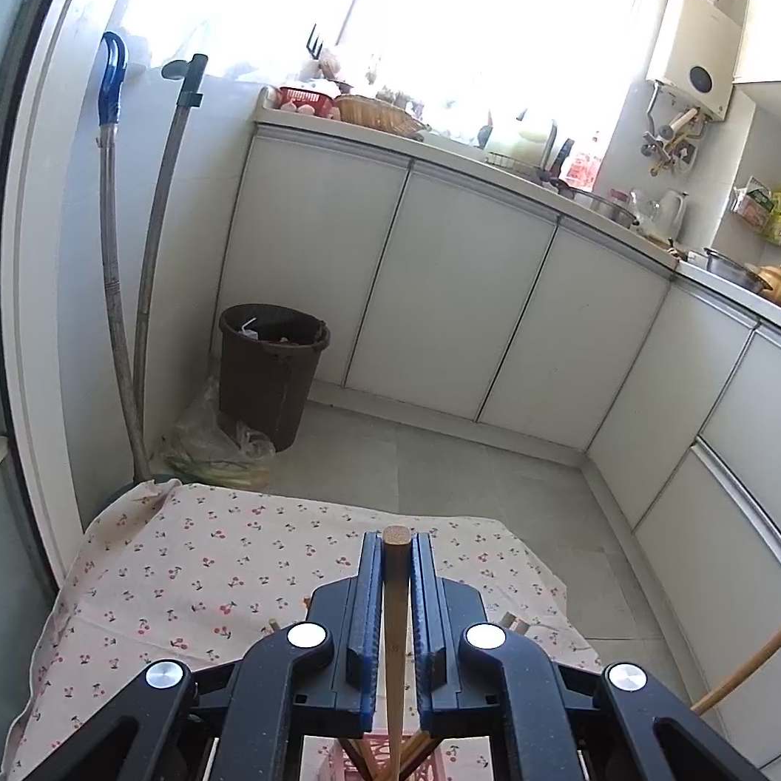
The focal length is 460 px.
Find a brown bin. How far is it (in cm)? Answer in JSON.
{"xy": [265, 376], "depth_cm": 94.0}
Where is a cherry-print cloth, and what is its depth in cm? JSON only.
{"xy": [183, 572], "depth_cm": 44.2}
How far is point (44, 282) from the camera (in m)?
0.255
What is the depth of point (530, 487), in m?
1.321
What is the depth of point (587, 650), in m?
0.516
